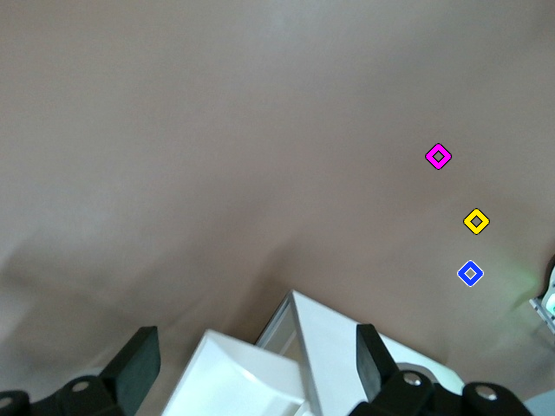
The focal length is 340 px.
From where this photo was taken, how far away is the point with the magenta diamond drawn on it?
49.5 centimeters.
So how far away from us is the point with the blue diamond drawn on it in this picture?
56.1 centimeters.
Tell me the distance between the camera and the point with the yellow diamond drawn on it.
53.3 centimeters.
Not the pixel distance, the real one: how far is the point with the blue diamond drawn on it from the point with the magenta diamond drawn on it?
21.6 centimeters.
